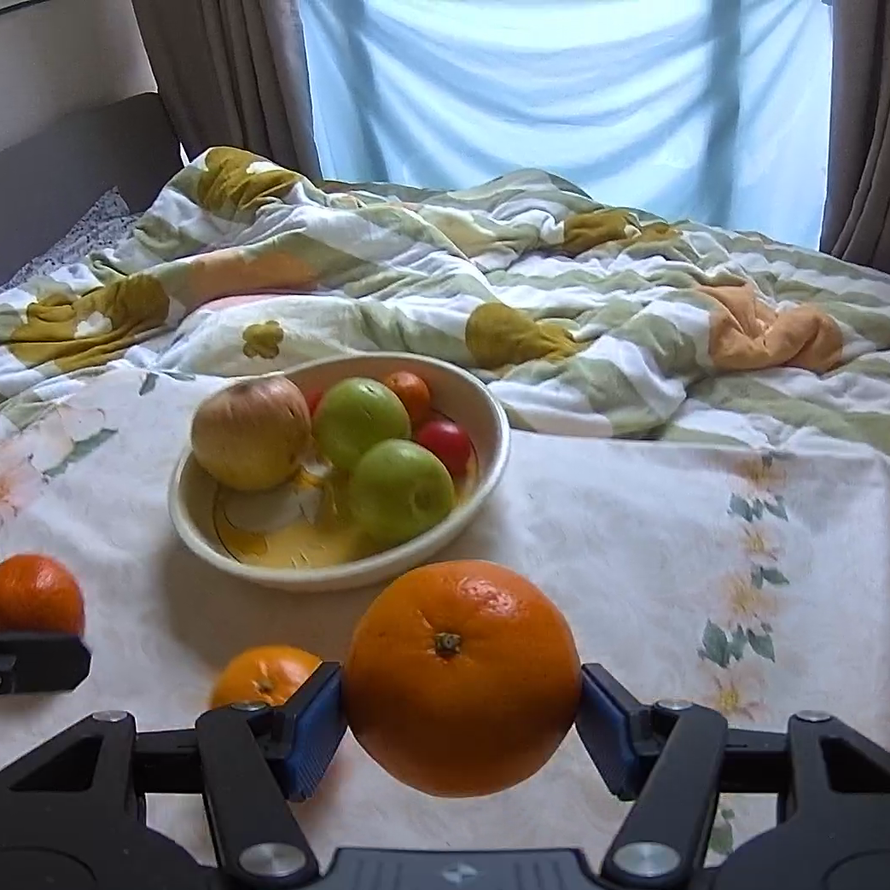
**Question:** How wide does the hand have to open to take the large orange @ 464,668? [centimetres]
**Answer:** ~5 cm

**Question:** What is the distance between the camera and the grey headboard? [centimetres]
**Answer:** ~104 cm

